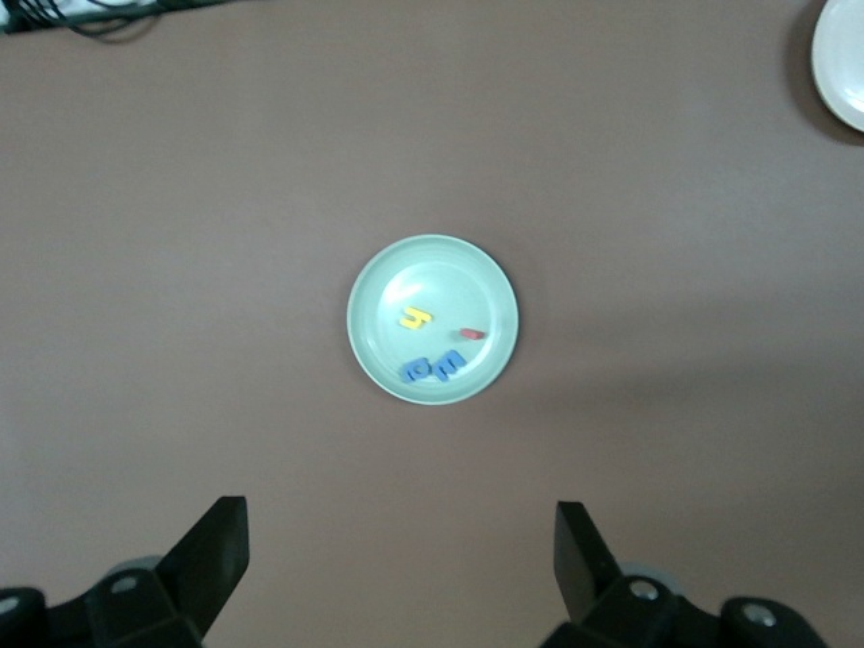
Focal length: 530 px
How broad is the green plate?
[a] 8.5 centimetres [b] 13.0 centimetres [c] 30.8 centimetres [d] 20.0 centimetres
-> d
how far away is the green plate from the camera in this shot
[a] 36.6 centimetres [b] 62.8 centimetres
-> b
